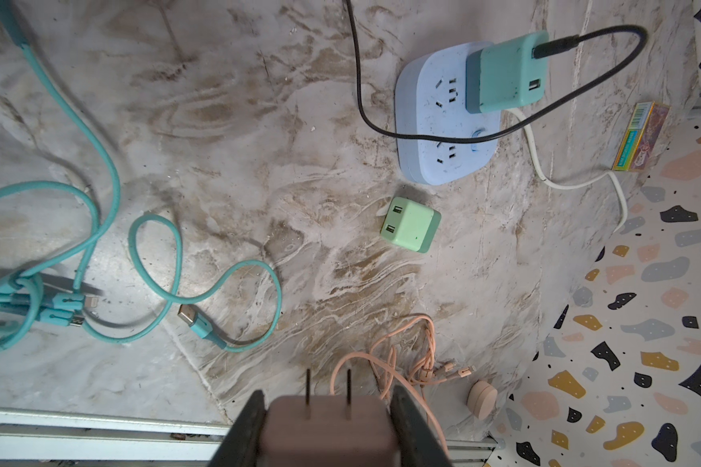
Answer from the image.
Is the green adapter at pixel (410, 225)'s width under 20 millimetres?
Nope.

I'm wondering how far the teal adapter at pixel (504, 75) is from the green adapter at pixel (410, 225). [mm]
121 millimetres.

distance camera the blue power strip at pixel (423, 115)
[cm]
21.2 centimetres.

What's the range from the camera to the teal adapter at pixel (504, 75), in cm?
19.0 centimetres.

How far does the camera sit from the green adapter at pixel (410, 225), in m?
0.248 metres.

